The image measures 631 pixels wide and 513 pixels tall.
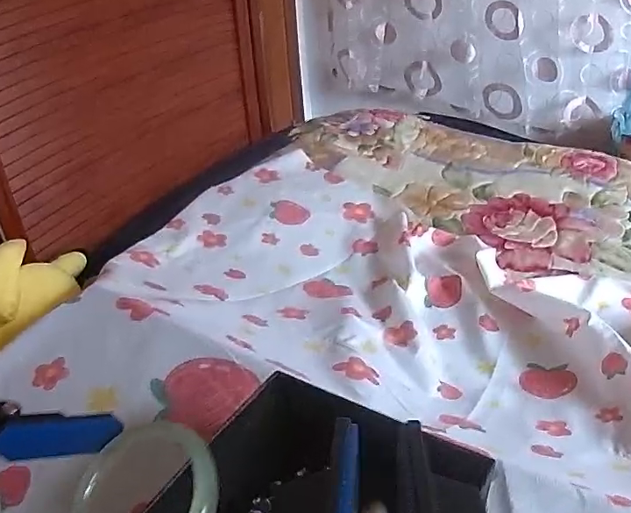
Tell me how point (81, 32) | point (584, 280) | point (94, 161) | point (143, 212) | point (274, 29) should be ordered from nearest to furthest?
point (584, 280) → point (81, 32) → point (94, 161) → point (143, 212) → point (274, 29)

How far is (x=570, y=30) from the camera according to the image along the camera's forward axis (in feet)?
5.338

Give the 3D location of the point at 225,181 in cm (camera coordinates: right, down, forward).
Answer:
(-18.9, -15.7, 111.6)

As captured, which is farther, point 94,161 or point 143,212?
point 143,212

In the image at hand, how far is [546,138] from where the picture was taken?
6.177 feet

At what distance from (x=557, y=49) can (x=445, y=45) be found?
0.432 metres

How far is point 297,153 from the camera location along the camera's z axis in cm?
118.8

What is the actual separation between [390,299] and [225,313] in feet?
0.870

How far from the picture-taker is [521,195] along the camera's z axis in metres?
1.097

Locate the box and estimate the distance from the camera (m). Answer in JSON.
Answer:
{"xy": [285, 416], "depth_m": 0.288}

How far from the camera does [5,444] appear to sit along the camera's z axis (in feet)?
0.579

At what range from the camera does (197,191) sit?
1085 mm

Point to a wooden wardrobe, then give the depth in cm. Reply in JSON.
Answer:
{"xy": [31, 21], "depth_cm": 77.2}

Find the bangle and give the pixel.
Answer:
(86,507)

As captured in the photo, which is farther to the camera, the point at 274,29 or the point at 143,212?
the point at 274,29

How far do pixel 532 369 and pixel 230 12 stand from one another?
3.331 feet

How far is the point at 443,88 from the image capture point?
6.620 feet

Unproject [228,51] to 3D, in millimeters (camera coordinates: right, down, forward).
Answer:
(-215, -488, 1212)

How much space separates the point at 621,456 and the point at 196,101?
3.519 ft

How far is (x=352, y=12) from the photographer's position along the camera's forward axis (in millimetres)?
2054
